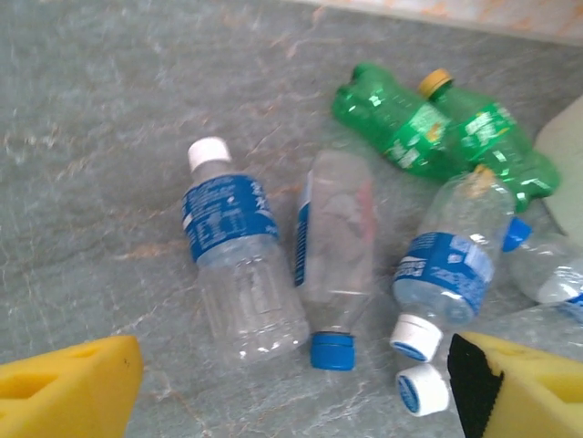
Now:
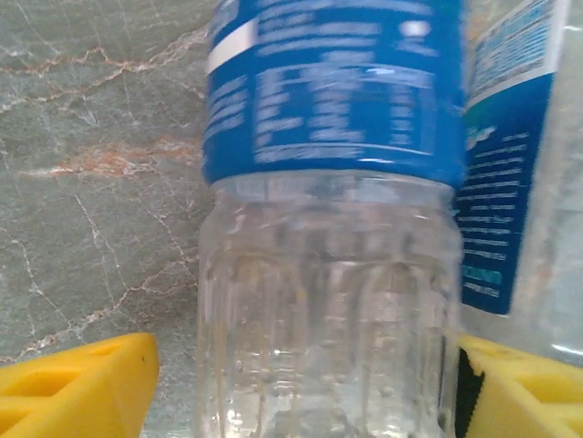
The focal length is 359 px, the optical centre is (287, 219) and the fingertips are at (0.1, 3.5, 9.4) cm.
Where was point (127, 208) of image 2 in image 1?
[156, 269]
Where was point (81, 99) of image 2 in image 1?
[137, 227]
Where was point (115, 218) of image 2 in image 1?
[151, 274]
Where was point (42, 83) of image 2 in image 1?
[122, 221]
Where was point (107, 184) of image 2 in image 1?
[148, 260]
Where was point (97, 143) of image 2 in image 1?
[143, 243]
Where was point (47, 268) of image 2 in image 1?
[121, 297]
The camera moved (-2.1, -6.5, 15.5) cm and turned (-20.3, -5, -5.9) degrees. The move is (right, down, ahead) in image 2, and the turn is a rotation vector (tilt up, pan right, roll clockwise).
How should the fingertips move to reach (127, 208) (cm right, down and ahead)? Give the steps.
Match in image 1: (156, 269)
Lens distortion: small
Corrected for the turn = (156, 269) rotated by (20.3, 5, 5.9) degrees = (191, 129)
Shift in y = 129 - 208 = -79 px
Pixels from centre = 129 - 219 = -90 px
Depth = (focal length × move down - pixels from centre × move ahead) / shift = (359 × (-6.5) - (-90) × 15.5) / (-79) = (-2333.5 - (-1395)) / (-79) = -938.5 / (-79) = 11.9 cm
Right of the camera = (x - centre x) × depth / focal length = (127 - 287) × 11.9 / 359 = -5.3 cm
Down from the camera = (y - centre y) × depth / focal length = (208 - 219) × 11.9 / 359 = -0.4 cm
Offset = (right, down, depth) - fingertips = (-5.3, -0.4, 11.9) - (0.1, 3.5, 9.4) = (-5.4, -3.9, 2.5) cm
Between the fingers? no
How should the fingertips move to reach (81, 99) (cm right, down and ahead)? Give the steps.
Match in image 1: (137, 227)
Lens distortion: small
Corrected for the turn = (137, 227) rotated by (20.3, 5, 5.9) degrees = (171, 82)
Shift in x = 171 - 81 = 90 px
Pixels from centre = 171 - 287 = -116 px
Depth = (focal length × move right - pixels from centre × move ahead) / shift = (359 × (-2.1) - (-116) × 15.5) / 90 = (-753.9 - (-1798)) / 90 = 1044.1 / 90 = 11.6 cm
Right of the camera = (x - centre x) × depth / focal length = (81 - 287) × 11.6 / 359 = -6.7 cm
Down from the camera = (y - centre y) × depth / focal length = (99 - 219) × 11.6 / 359 = -3.9 cm
Offset = (right, down, depth) - fingertips = (-6.7, -3.9, 11.6) - (0.1, 3.5, 9.4) = (-6.8, -7.4, 2.2) cm
Between the fingers? no
